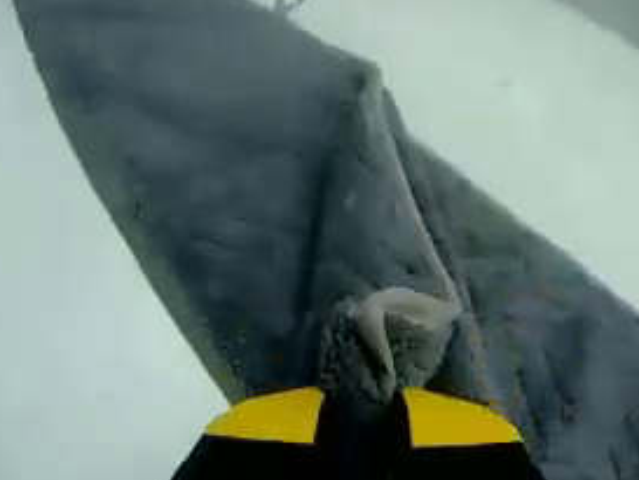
The estimated depth of point x=630, y=471 from the camera is 135 mm.
The picture puts point x=328, y=347 at a depth of 131 mm.
From the lens, point x=310, y=240 is about 173 mm away.
Measured point to point, point x=572, y=261 and point x=94, y=55 are 276 mm apart.
From the viewpoint of this photo, point x=10, y=101 is 207 mm away.
Along the camera's viewing axis, point x=94, y=55 is 244 mm out.
From the viewpoint of this photo, point x=572, y=261 is 221 mm away.
The straight-line distance between point x=328, y=347 and point x=630, y=471 is 118 mm.
